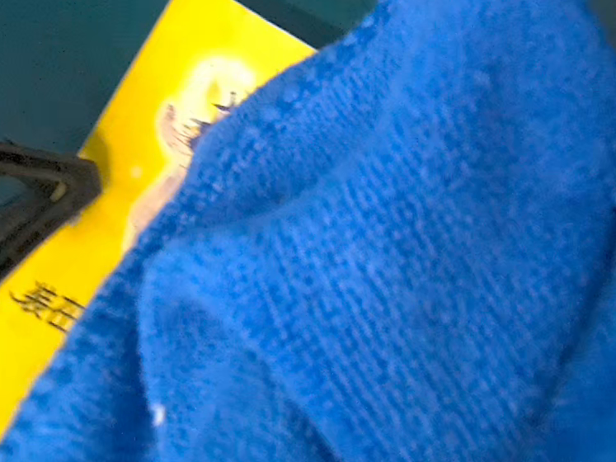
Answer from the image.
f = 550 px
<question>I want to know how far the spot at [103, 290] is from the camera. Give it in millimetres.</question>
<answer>approximately 84 millimetres</answer>
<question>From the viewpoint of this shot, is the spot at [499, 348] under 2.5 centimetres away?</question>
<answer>no</answer>
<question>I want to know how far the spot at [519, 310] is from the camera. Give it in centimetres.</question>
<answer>approximately 6.1 centimetres</answer>
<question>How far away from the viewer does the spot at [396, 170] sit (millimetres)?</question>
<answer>approximately 63 millimetres</answer>
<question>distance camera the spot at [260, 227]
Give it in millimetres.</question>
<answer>approximately 65 millimetres</answer>
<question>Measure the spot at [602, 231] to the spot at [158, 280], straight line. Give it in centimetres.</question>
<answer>approximately 5.3 centimetres</answer>
